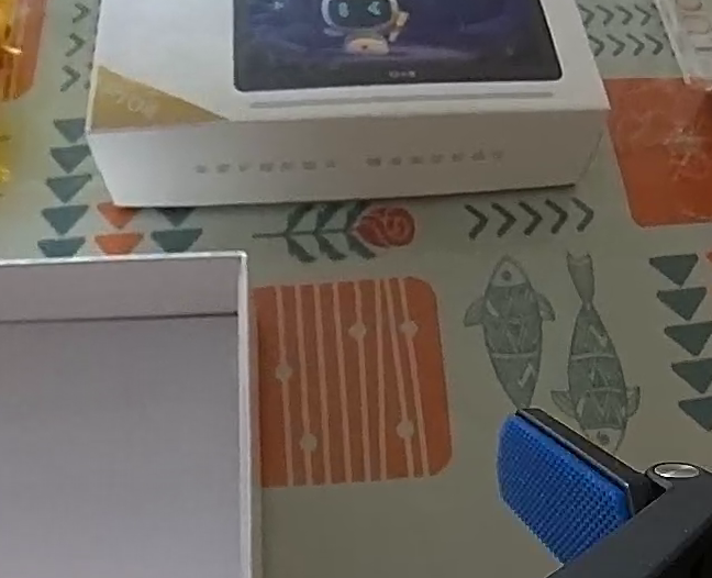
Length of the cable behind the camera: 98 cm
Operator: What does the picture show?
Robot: It shows a white product box and an open white box or lid on a patterned cloth, with a blue-padded gripper finger at the lower right.
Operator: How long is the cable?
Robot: The cable is 98 cm long.
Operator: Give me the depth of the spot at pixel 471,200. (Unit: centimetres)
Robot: 43.1 cm
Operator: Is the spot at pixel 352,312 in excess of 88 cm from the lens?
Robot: no
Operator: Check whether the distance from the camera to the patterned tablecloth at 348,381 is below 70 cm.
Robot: yes
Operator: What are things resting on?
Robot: A patterned tablecloth
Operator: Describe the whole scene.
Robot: A white box with a cartoon robot-like character on its screen picture sits at the top of a patterned surface, and an open, empty white box or lid is at the lower left. The surface is decorated with fish, a flower, arrows, triangles and orange squares. A black gripper part with a blue textured pad reaches in from the lower right.
